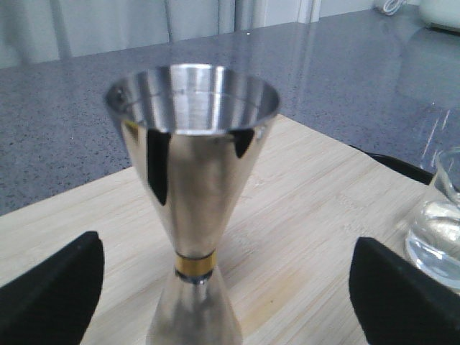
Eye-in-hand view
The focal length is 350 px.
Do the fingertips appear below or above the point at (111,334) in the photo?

above

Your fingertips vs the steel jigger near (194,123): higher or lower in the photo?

lower

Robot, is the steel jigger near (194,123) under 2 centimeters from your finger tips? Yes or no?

no

